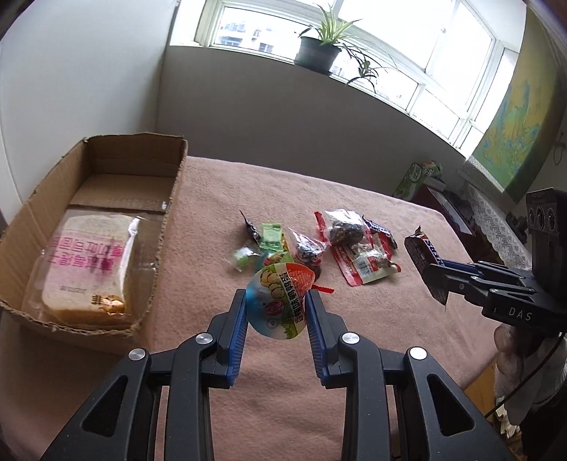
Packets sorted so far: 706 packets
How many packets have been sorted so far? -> So far, 706 packets have been sorted.
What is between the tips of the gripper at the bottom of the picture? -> A round, colourful wrapped item
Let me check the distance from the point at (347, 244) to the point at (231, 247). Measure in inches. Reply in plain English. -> The point at (231, 247) lies at a distance from the point at (347, 244) of about 6.2 in.
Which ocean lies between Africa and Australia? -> The Indian Ocean lies between Africa and Australia.
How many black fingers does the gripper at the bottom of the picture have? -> Two
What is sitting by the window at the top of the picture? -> It is a green plant in a dark pot.
